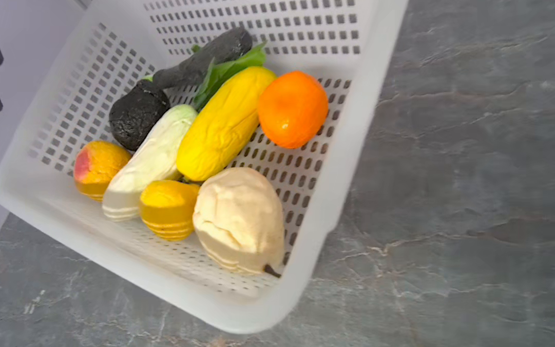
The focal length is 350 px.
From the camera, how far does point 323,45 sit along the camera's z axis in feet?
1.067

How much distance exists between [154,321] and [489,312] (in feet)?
0.875

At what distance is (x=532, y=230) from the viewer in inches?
9.06

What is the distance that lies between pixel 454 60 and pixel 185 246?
0.269m

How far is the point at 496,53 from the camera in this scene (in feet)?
0.947

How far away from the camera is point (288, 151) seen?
320 millimetres

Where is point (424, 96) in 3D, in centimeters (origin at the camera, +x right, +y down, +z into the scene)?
(11.9, -5.9, 29.8)

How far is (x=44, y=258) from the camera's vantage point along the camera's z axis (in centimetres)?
41.0

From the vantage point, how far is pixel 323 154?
0.307m

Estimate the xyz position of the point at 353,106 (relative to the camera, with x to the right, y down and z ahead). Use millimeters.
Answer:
(41, -34, 194)

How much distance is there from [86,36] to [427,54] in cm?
35.3

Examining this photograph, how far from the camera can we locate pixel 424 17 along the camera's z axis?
1.081 ft

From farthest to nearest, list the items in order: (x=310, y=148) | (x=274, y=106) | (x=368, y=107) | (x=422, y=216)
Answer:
(x=310, y=148), (x=274, y=106), (x=422, y=216), (x=368, y=107)

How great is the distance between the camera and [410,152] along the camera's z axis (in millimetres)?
282

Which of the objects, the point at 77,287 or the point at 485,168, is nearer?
the point at 485,168

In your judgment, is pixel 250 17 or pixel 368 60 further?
pixel 250 17

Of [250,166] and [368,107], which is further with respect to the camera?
[250,166]

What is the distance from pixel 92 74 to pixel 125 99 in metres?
0.070

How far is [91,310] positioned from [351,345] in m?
0.272

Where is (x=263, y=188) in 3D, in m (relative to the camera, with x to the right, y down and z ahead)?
(-0.011, 0.011, 0.246)

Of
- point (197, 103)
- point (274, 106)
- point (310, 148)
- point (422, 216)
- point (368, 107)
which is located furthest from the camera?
point (197, 103)

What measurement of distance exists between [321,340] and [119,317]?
0.207 meters

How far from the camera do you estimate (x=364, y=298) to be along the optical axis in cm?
25.0
